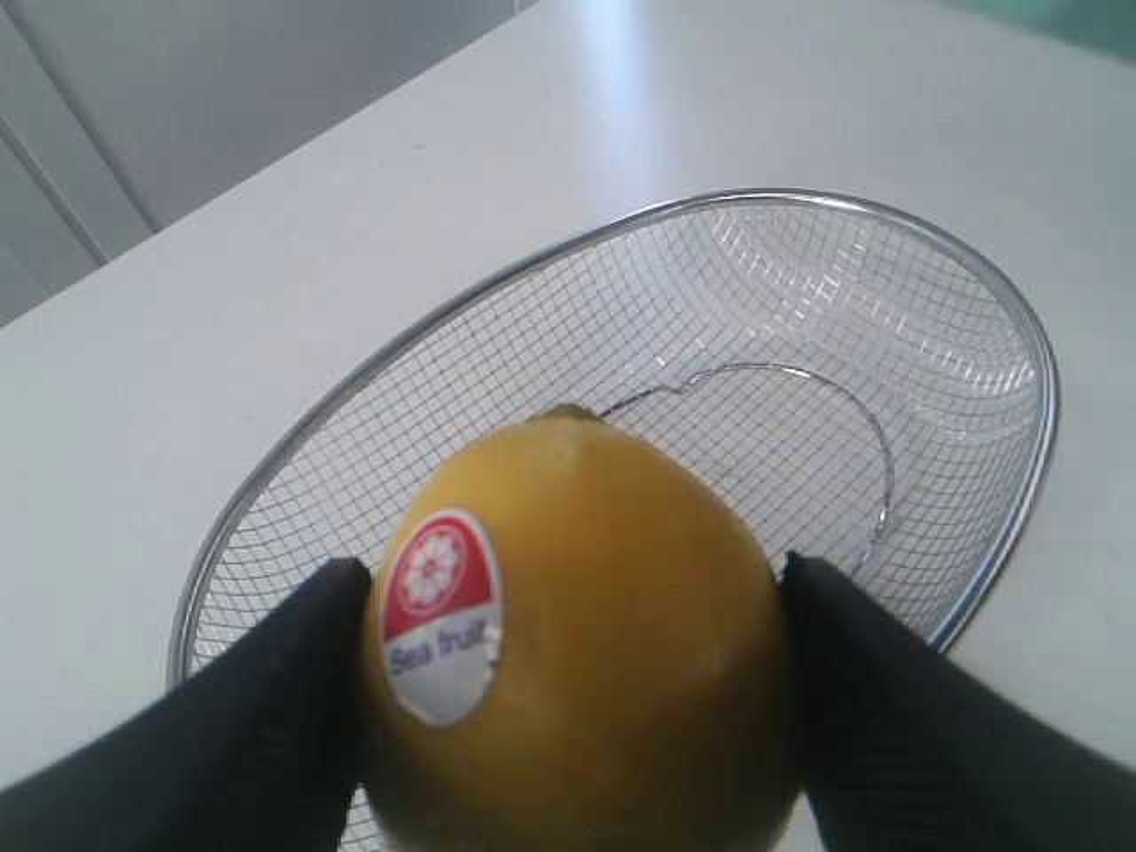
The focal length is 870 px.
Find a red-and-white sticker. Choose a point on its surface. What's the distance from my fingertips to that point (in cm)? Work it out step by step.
Where the fingertips would meet: at (577, 619), depth ~ 12.0 cm
Red-and-white sticker: at (441, 613), depth ~ 9.4 cm
Ahead = object depth - fingertip depth = 9.4 - 12.0 = -2.6 cm
Right of the fingertips ~ -1.5 cm
Down from the fingertips ~ -0.7 cm
Total distance = sqrt(ahead**2 + right**2 + down**2) = sqrt((-2.6)**2 + (-1.5)**2 + (-0.7)**2) = 3.1 cm
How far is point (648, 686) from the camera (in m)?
0.089
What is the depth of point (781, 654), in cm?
10.2
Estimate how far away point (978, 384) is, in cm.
30.5
